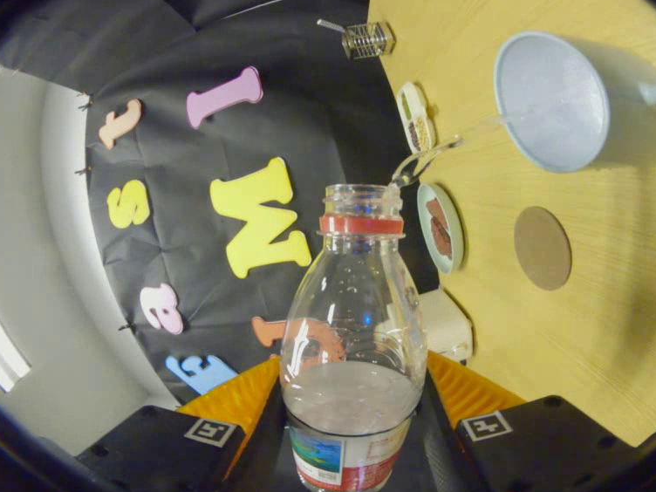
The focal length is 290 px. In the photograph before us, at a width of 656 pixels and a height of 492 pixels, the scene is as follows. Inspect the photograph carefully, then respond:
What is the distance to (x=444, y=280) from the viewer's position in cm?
66.1

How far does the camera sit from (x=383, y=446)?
0.086 m

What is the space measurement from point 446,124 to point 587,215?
13.64 inches

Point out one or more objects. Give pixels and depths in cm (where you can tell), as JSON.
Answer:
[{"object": "cup", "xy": [553, 104]}, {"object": "bottle", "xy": [352, 335], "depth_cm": 9.2}, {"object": "light wooden table", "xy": [653, 283]}]

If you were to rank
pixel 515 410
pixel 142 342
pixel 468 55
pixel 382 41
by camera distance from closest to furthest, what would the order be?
pixel 515 410
pixel 468 55
pixel 382 41
pixel 142 342

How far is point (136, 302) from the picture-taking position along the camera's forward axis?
0.995 m

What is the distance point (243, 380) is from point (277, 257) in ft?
2.419

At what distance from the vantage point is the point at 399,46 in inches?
17.39

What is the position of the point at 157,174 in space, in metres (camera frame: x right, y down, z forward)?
(-0.610, -0.284, 0.858)

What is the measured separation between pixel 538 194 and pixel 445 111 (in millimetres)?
271

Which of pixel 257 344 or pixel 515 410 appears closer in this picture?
pixel 515 410

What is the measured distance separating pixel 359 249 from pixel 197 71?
41.94 inches

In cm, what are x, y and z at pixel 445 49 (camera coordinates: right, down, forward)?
(14.8, -29.6, 26.3)

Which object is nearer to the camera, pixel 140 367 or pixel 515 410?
pixel 515 410

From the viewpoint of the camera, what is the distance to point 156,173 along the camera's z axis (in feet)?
2.810

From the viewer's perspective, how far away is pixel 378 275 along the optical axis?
0.096 m

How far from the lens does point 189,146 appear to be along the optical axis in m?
0.817

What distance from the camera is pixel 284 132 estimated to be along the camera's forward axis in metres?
0.747
